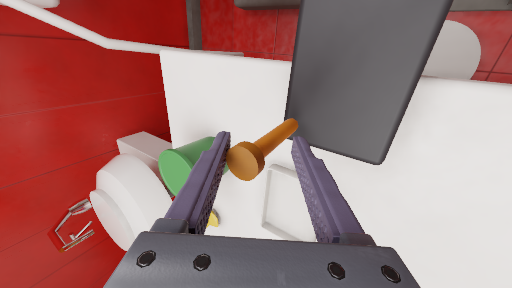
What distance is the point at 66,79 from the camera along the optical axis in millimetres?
901

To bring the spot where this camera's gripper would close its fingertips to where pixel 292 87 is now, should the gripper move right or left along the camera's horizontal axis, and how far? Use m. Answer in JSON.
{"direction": "right", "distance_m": 0.037}

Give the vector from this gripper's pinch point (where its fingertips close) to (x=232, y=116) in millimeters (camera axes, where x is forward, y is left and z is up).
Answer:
(220, 53, 55)

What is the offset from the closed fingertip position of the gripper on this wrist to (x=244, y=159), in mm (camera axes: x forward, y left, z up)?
(-37, 13, -12)

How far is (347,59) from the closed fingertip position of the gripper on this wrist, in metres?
0.116

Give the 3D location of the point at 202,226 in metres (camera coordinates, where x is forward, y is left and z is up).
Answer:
(0.084, 0.024, -0.037)

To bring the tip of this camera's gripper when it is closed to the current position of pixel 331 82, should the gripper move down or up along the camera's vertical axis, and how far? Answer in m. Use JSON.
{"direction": "up", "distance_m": 0.062}

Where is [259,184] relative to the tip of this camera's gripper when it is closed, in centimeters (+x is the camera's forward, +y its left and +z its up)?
(24.6, -0.3, -8.9)

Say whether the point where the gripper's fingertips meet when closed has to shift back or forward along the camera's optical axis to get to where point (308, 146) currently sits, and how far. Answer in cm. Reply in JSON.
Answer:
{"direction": "back", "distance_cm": 2.0}

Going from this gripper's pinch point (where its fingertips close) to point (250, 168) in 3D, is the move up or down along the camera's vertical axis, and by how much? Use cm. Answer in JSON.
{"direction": "down", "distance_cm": 1.8}

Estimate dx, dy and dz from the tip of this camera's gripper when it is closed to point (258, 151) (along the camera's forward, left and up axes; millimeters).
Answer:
(-34, 3, -7)

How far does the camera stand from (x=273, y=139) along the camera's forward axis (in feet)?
0.542

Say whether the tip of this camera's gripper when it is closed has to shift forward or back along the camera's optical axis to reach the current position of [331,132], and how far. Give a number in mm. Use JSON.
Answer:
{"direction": "forward", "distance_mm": 47}

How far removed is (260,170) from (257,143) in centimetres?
2.5

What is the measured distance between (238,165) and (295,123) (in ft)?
0.330

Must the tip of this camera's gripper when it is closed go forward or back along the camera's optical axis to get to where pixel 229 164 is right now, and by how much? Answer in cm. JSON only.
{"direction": "back", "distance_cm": 2.6}

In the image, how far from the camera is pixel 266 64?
312 mm

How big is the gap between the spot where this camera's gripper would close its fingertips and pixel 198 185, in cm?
8.3

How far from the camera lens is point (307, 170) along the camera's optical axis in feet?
0.384
